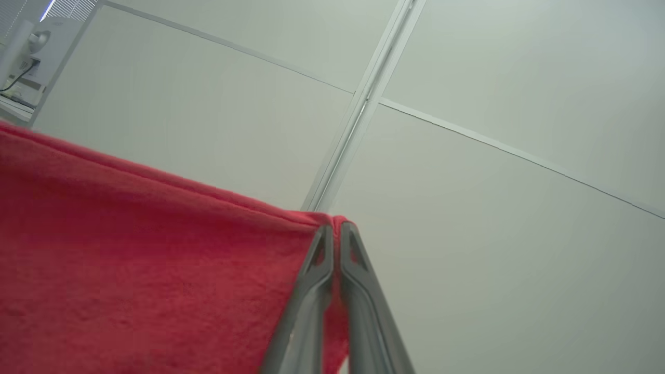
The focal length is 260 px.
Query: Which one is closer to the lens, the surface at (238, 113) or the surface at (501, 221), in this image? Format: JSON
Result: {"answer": "surface at (501, 221)"}
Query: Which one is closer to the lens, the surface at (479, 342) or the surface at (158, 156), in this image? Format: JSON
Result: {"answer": "surface at (479, 342)"}
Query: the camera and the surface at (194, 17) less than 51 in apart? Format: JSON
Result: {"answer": true}
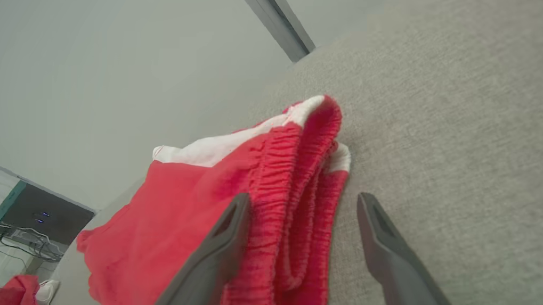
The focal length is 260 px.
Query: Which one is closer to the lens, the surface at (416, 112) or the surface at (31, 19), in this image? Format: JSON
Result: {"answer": "surface at (416, 112)"}
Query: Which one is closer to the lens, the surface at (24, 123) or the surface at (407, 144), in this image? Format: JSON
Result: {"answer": "surface at (407, 144)"}
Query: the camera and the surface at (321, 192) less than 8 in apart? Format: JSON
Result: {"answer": true}
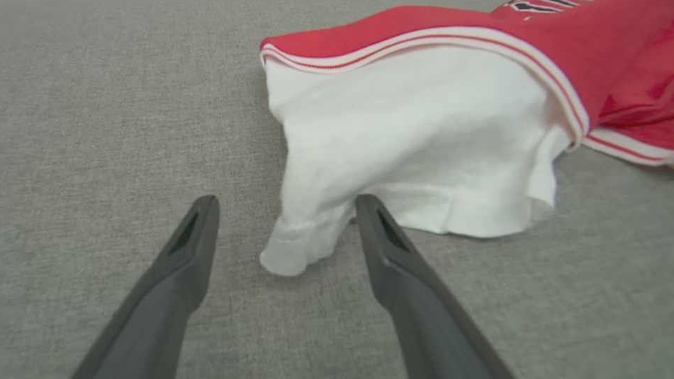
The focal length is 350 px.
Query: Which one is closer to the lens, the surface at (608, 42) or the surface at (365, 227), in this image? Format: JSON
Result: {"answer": "surface at (365, 227)"}
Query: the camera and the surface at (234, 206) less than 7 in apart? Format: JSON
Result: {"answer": true}
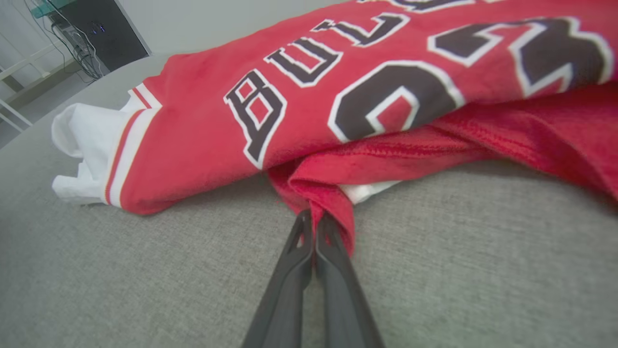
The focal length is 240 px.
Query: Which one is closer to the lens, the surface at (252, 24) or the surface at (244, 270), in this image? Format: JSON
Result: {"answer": "surface at (244, 270)"}
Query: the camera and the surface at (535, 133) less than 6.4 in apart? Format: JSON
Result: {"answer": true}
